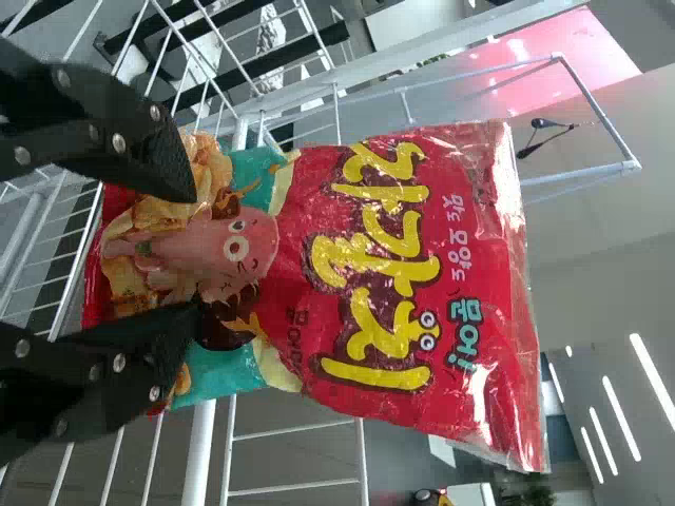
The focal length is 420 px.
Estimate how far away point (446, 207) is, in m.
0.188
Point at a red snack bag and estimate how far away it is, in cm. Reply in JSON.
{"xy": [394, 303], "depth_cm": 16.5}
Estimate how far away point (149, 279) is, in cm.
18.5
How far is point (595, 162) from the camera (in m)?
1.358
